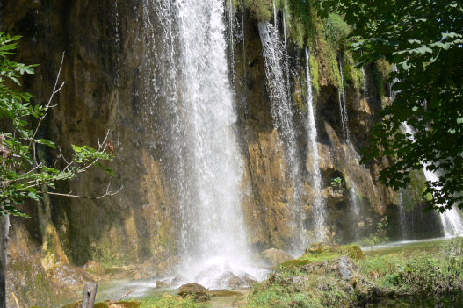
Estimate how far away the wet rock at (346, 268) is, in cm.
761.7
